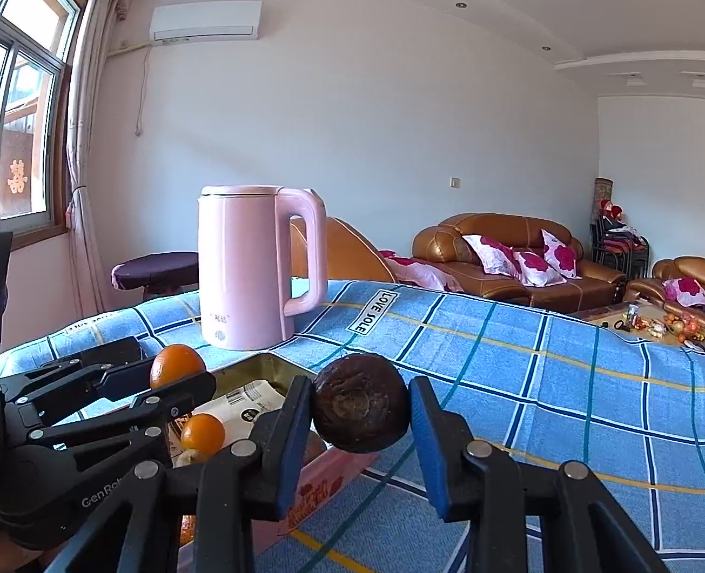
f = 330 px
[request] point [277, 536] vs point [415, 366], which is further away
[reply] Point [415, 366].
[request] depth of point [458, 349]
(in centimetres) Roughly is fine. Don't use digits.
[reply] Thirty-nine centimetres.
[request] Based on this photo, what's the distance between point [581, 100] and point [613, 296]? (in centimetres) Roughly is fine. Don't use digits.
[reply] Two hundred sixty centimetres.
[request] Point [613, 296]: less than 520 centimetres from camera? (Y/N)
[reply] Y.
